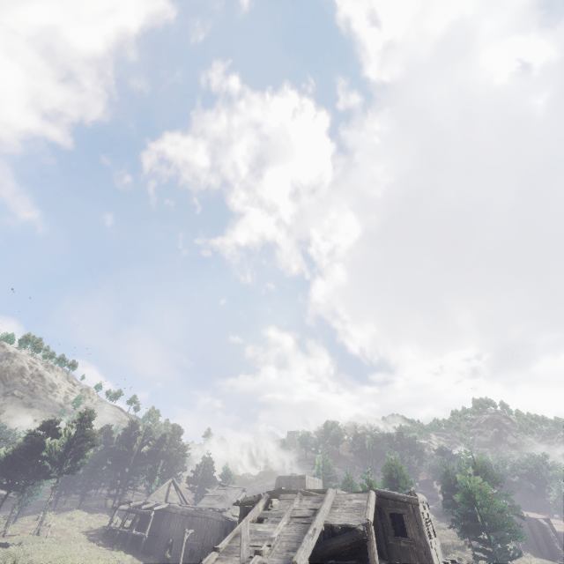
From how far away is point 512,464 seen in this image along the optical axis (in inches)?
2638

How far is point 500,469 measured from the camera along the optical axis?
6775 centimetres

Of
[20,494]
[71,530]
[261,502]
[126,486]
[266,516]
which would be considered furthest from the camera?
[126,486]

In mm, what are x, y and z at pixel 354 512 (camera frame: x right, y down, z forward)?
(3845, 12188, 14914)

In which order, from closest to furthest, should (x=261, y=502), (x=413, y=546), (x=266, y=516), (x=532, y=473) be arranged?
1. (x=413, y=546)
2. (x=266, y=516)
3. (x=261, y=502)
4. (x=532, y=473)

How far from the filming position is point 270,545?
13555mm

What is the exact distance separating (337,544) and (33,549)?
80.2ft

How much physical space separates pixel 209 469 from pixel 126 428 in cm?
2181

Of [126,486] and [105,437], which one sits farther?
[105,437]

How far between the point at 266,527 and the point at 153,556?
33.5 metres

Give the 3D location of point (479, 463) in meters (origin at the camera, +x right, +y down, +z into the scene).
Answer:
(25.28, 23.14, 36.03)

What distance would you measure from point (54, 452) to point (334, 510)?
39712 millimetres

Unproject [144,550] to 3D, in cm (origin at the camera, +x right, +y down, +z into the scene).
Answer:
(-1799, 3500, 3678)

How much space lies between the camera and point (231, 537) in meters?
15.0

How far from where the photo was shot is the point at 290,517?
15.7m

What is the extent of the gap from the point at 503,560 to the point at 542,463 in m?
62.0

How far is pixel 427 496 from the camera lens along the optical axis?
79938 mm

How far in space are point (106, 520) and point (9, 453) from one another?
21688 mm

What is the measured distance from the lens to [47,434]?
38750 millimetres

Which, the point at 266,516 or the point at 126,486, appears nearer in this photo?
the point at 266,516

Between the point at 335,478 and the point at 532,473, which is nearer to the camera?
the point at 335,478

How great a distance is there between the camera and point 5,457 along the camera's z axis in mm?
35188

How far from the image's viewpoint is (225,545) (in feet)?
47.4
